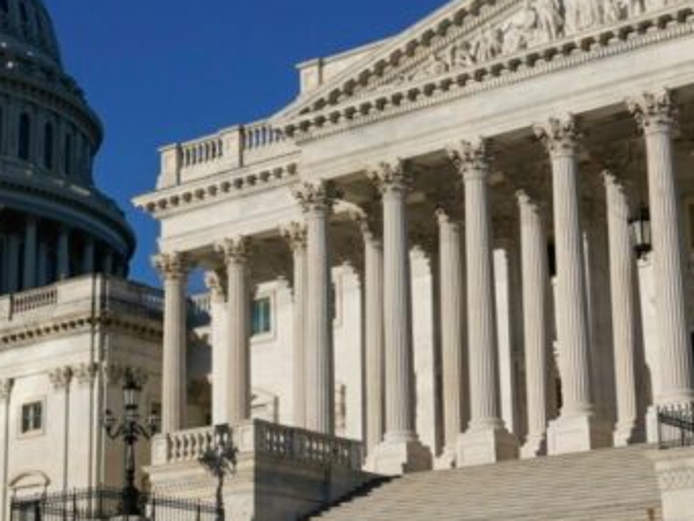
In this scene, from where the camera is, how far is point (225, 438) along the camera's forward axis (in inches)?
1829

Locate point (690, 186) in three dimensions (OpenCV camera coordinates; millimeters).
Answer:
(10673, -2281, 54145)

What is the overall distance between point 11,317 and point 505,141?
95.2ft

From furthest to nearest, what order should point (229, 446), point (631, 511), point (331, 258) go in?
point (331, 258)
point (229, 446)
point (631, 511)

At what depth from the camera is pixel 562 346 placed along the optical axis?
161ft

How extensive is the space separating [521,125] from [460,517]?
1423 cm

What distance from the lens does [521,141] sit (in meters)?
52.3

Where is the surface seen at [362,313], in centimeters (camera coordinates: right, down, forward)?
(54, 186, 6109)

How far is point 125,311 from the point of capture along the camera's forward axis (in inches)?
2753

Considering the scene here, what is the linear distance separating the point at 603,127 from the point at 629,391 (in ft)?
25.6

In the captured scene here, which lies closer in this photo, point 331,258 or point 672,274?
point 672,274

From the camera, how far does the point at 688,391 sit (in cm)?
4563

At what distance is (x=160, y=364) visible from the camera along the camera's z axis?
71022 millimetres

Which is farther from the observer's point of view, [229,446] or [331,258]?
[331,258]

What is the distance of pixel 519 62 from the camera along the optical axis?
50.9m

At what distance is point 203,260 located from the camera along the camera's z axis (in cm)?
6352

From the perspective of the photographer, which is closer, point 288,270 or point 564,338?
point 564,338

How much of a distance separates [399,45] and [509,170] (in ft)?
17.4

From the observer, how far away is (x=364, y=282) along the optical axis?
60583 mm

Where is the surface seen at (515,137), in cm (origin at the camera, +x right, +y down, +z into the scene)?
(498, -362, 5148)

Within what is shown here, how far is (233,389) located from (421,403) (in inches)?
249

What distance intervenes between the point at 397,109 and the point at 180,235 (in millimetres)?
12881

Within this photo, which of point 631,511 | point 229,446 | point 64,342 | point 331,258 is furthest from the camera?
point 64,342
